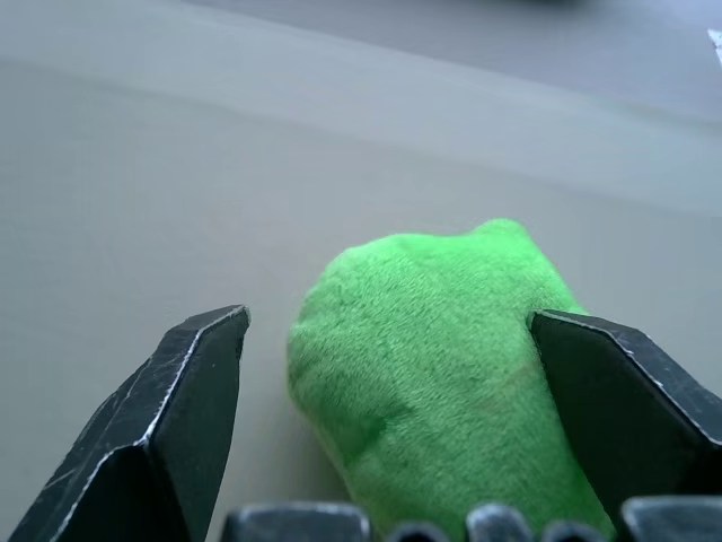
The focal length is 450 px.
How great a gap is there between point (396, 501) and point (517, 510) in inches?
0.86

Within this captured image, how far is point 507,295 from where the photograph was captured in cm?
10.4

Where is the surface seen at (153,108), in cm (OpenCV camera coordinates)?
(-7.9, -6.3, 17.3)

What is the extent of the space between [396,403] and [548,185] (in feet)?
0.468

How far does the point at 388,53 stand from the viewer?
211mm

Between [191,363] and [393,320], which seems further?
[393,320]

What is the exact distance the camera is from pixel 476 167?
7.44 inches

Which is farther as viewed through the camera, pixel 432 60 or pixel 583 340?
pixel 432 60

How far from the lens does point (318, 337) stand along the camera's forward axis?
0.328ft

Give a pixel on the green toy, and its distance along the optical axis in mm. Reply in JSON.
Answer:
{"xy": [433, 372], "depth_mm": 92}

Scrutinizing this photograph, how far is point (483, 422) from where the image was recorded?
0.284 feet

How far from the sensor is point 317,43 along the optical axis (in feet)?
0.672

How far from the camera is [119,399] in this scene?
0.208 ft

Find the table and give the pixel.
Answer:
[135,181]

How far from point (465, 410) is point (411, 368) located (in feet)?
0.044

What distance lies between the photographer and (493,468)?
3.27 inches

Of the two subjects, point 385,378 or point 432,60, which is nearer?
point 385,378

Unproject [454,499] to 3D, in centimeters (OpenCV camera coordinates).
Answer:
(1.8, 4.2, 8.1)
